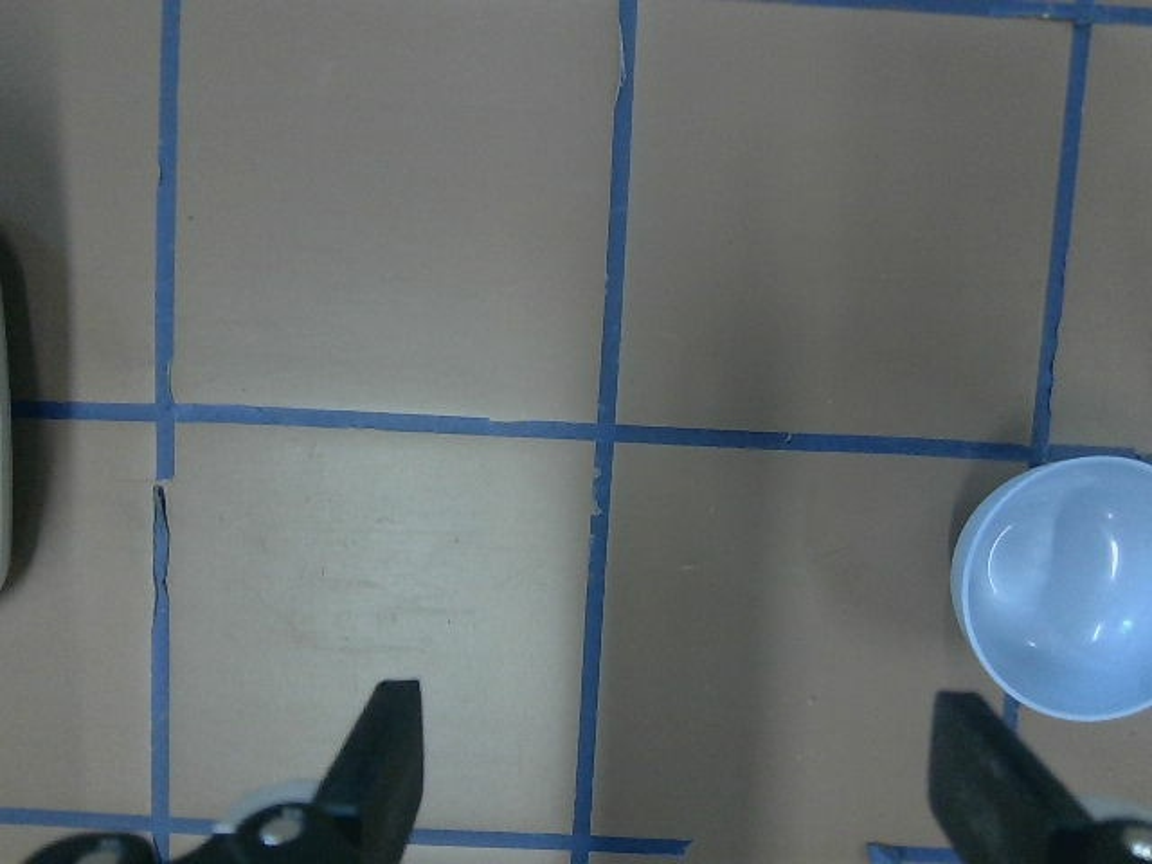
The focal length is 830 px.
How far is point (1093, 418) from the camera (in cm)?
46.7
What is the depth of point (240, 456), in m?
0.465
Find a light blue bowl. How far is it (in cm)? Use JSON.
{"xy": [1053, 553], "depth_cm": 46.3}
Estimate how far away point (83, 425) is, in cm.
46.4
